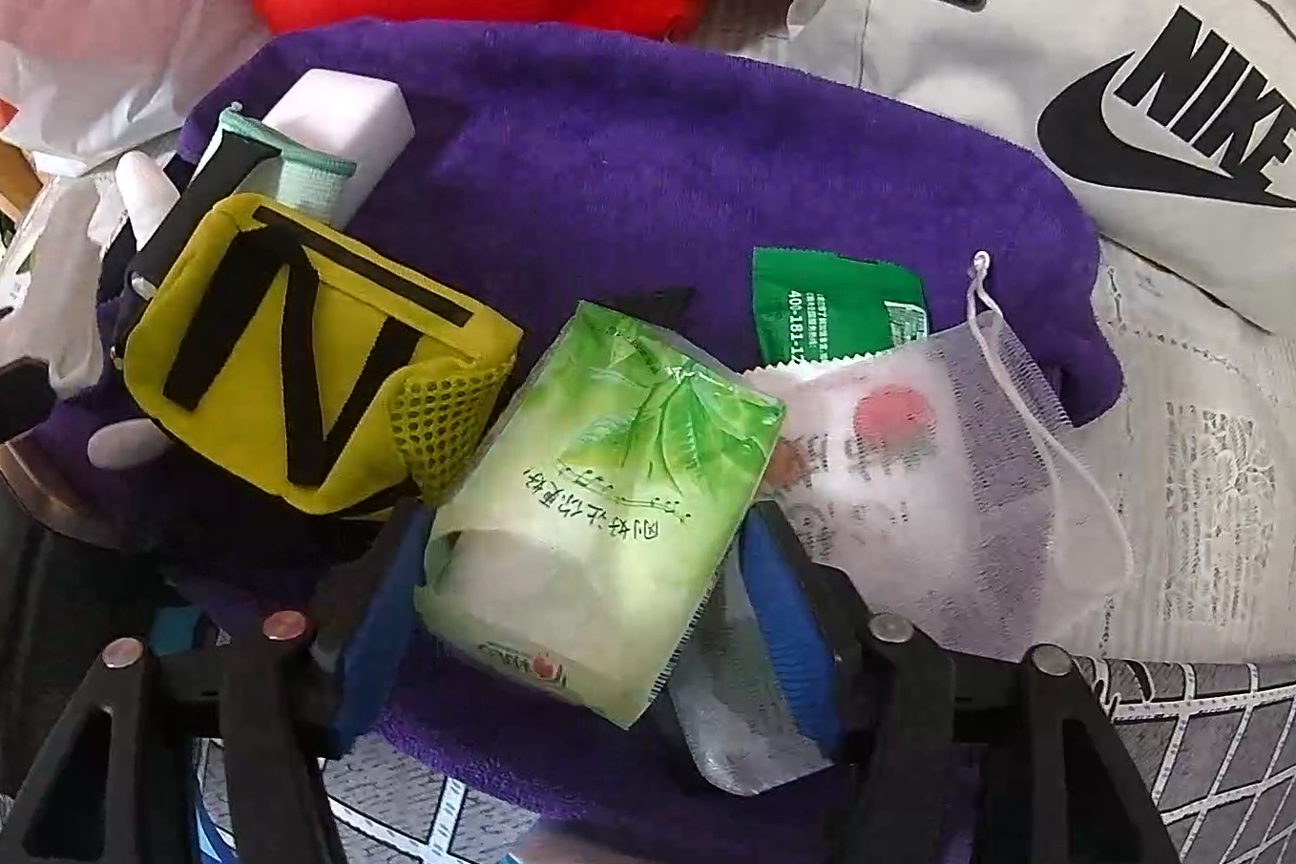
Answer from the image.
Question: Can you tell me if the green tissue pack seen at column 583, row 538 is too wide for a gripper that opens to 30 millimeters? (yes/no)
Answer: Yes.

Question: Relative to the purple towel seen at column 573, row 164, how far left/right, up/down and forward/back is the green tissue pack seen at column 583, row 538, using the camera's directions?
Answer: 4 millimeters to the right; 103 millimeters down; 88 millimeters back.

